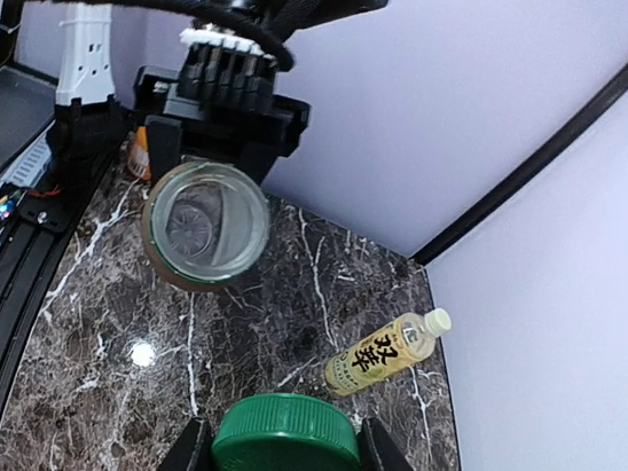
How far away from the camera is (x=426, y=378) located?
0.68 meters

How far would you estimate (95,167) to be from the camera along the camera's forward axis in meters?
0.51

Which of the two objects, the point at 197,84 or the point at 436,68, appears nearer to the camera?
the point at 197,84

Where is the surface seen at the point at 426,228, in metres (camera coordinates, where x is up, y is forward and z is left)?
(0.016, 0.894, -0.264)

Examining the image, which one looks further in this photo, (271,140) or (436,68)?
(436,68)

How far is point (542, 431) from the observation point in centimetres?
52.5

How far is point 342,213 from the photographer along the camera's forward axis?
85.0 cm

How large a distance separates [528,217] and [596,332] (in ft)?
0.94

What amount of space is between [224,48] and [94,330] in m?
0.39

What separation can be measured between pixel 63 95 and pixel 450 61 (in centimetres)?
58.3

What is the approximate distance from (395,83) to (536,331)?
0.51 metres

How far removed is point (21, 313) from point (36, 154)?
0.25 metres

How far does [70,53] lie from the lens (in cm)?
35.1

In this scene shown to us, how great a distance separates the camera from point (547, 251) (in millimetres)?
665

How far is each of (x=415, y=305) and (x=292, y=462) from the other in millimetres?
754

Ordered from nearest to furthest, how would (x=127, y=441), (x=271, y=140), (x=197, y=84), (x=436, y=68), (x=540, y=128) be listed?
(x=197, y=84) → (x=271, y=140) → (x=127, y=441) → (x=436, y=68) → (x=540, y=128)

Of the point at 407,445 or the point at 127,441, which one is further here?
the point at 407,445

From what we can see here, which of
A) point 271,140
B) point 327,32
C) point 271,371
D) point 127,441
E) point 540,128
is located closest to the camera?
point 271,140

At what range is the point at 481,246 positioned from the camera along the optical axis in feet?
2.68

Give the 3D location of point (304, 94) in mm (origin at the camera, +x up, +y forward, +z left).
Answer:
(239, 639, 14)

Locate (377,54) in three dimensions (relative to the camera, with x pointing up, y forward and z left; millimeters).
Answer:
(292, 587, -107)

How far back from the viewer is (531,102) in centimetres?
65.1

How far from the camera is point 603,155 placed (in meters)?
0.61
